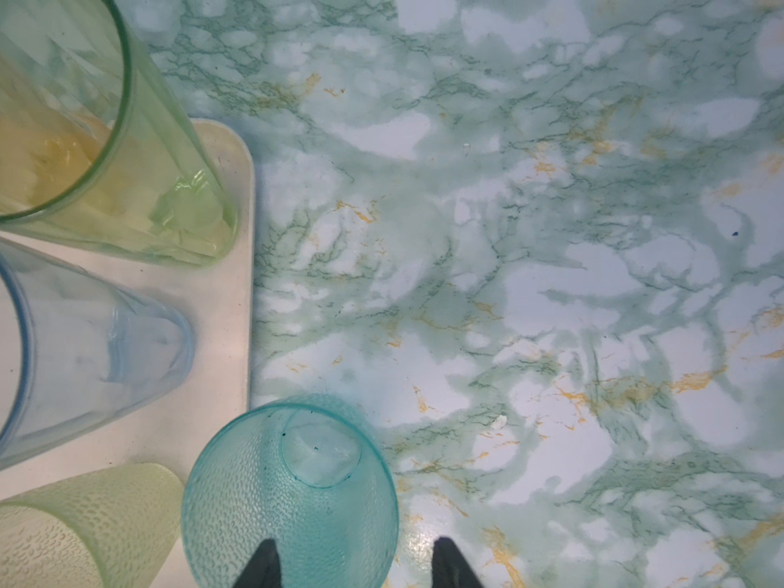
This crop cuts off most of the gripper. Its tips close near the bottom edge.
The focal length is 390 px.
The arm's lateral step to align the jaws with the tray located at (x=213, y=300) is 8.8 cm to the left.
Depth-wise, along the approach, the tray located at (x=213, y=300) lies in front of the fingers by 17.7 cm.
